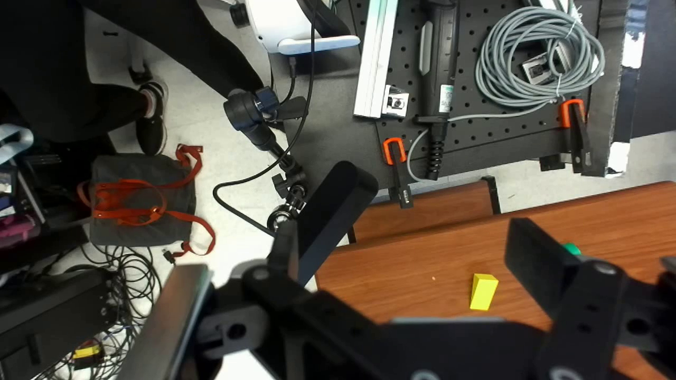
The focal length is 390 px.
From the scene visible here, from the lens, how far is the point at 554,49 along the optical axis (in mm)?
540

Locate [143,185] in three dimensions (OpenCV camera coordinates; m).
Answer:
(-0.615, -0.015, 1.230)

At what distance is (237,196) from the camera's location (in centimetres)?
140.5

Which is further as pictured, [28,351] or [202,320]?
[28,351]

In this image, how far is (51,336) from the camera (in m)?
1.137

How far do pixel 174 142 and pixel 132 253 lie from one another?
451mm

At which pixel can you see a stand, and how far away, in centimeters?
(287, 168), 54.3 centimeters

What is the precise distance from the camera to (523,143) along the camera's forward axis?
0.594m

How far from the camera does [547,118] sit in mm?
585

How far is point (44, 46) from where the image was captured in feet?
2.418

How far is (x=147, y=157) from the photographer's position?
4.310 ft

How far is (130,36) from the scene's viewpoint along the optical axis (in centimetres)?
130.4

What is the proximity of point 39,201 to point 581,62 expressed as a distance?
120.2 cm

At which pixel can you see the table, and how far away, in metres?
(401, 264), 0.644 metres

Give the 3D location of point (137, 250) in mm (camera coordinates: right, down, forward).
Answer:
(-746, 226, 1445)

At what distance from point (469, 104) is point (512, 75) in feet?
0.230

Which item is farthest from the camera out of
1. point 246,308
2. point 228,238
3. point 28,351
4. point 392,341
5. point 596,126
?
point 228,238

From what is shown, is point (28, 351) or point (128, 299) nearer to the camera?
point (28, 351)

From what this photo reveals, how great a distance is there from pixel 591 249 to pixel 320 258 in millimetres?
510
